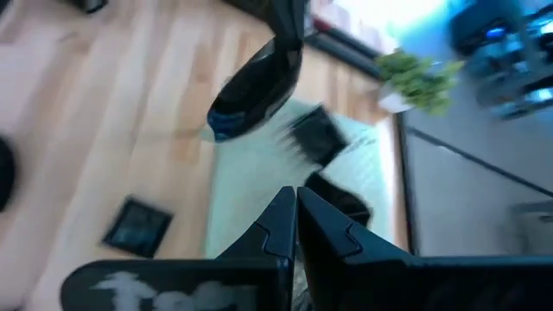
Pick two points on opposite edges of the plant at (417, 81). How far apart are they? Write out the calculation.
Real size: about 14.1 cm
Edges: (381, 74), (449, 88)
Size in pixels = sqrt((449 - 381)^2 + (88 - 74)^2) = 69 px
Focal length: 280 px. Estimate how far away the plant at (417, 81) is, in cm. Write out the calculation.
Depth = focal length * real size / size in pixels = 280 * 14.1 / 69 = 57.2 cm
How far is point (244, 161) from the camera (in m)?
0.281
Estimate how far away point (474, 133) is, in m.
2.719
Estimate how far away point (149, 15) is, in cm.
44.7
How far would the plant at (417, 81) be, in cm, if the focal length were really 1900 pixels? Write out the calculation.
Depth = focal length * real size / size in pixels = 1900 * 14.1 / 69 = 388.3 cm
